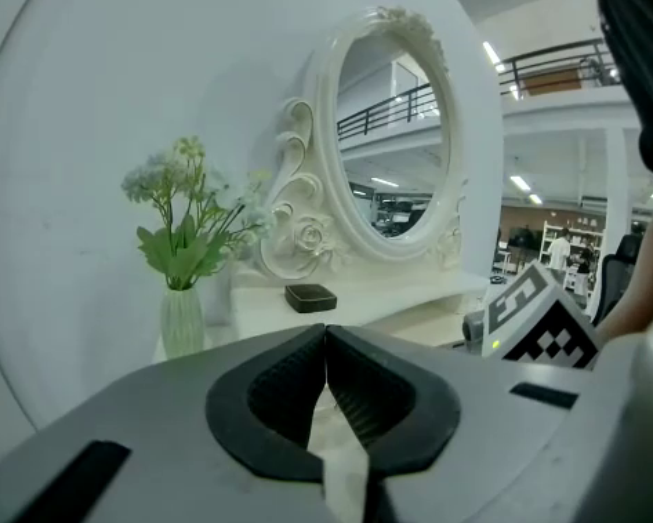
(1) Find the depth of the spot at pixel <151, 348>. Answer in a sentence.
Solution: From the lens, the spot at pixel <151, 348> is about 12.0 inches away.
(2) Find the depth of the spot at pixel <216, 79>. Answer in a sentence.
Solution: From the lens, the spot at pixel <216, 79> is about 9.6 inches away.
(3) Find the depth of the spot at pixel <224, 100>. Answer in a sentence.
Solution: From the lens, the spot at pixel <224, 100> is about 10.3 inches away.
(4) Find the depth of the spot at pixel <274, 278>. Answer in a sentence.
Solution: From the lens, the spot at pixel <274, 278> is about 13.5 inches away.
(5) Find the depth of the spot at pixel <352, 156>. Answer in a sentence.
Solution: From the lens, the spot at pixel <352, 156> is about 15.8 inches away.
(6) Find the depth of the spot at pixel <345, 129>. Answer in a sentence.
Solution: From the lens, the spot at pixel <345, 129> is about 14.7 inches away.
